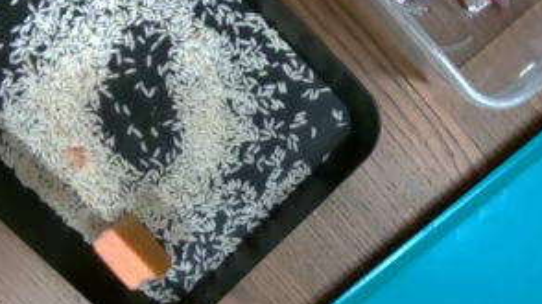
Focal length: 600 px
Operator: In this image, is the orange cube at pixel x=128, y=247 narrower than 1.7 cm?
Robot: No
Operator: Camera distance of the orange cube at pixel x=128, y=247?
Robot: 32.2 cm
